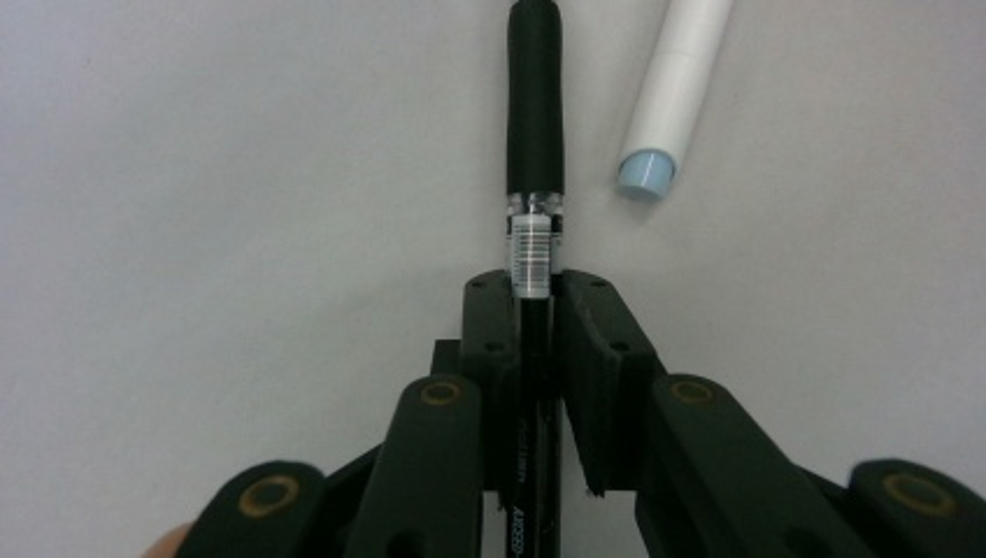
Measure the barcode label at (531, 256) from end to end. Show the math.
Real size ≈ 1.4 cm
Edges: (531, 215), (531, 296)
Apparent size = 296 − 215 = 81 px
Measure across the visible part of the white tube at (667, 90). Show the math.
Real size ≈ 1.2 cm
Edges: (642, 83), (700, 101)
Apparent size = √((700 − 642)² + (101 − 83)²) = 61 px
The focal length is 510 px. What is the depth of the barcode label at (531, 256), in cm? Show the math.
Distance = focal length × real size / apparent size = 510 × 1.4 / 81 = 8.8 cm
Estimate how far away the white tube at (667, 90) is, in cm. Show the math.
Distance = focal length × real size / apparent size = 510 × 1.2 / 61 = 10.0 cm
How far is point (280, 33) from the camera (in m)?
0.111
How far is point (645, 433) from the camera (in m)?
0.068
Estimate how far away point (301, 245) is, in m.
0.110
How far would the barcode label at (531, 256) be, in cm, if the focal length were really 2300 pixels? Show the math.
Distance = focal length × real size / apparent size = 2300 × 1.4 / 81 = 39.8 cm
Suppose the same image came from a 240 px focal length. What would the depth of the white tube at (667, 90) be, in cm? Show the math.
Distance = focal length × real size / apparent size = 240 × 1.2 / 61 = 4.7 cm
